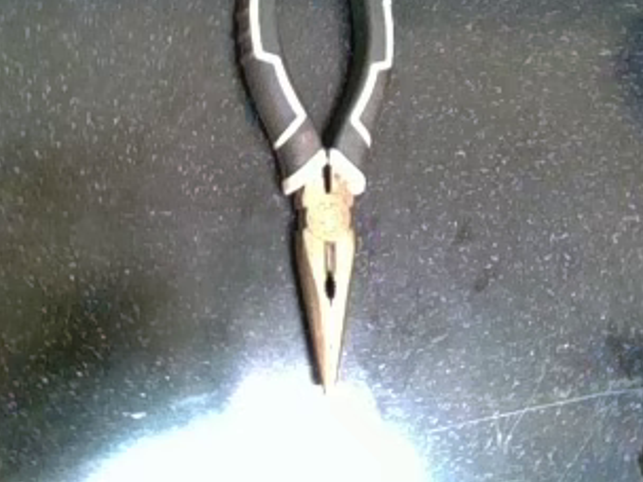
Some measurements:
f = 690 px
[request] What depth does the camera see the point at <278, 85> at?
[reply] I'd estimate 23.3 centimeters.
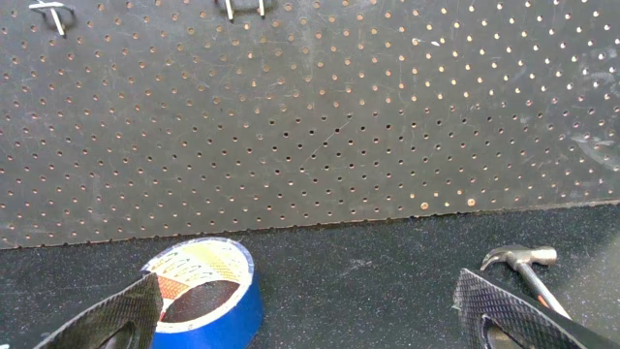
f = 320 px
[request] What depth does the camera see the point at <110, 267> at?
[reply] I'd estimate 32.1 centimeters.
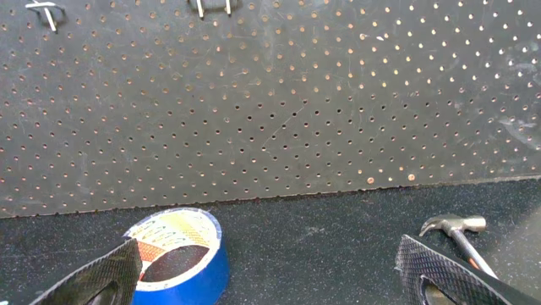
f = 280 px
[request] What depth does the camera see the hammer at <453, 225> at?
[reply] I'd estimate 27.5 centimeters.
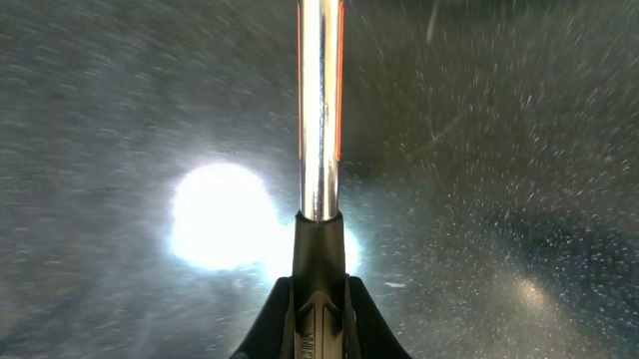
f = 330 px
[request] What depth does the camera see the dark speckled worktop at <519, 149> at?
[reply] I'd estimate 20.0 centimeters.
